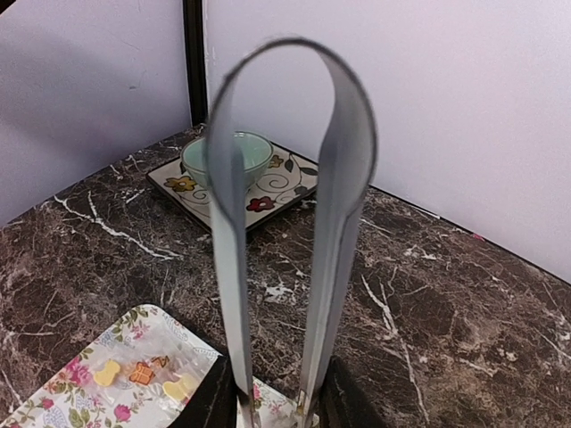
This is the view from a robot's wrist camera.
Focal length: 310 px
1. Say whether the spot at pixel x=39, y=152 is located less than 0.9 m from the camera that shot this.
Yes
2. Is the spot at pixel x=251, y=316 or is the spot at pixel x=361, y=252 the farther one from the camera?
The spot at pixel x=361, y=252
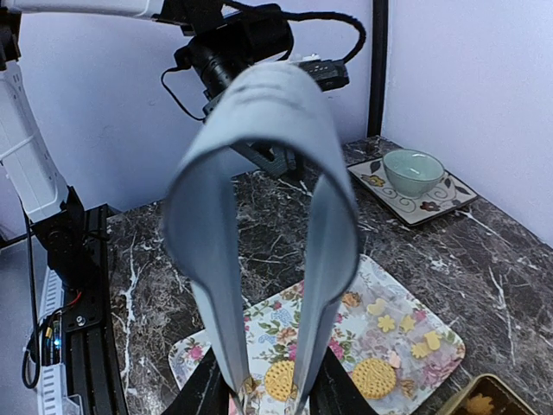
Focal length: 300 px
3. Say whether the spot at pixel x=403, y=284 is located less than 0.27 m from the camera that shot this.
No
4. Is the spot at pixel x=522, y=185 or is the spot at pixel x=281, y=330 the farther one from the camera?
The spot at pixel x=522, y=185
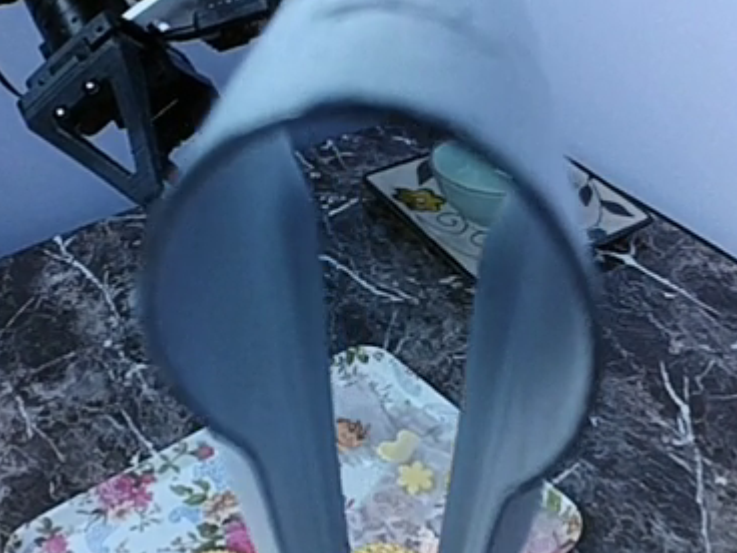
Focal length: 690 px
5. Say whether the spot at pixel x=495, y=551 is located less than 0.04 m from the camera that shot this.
No
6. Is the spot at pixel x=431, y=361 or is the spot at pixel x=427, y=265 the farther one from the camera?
The spot at pixel x=427, y=265
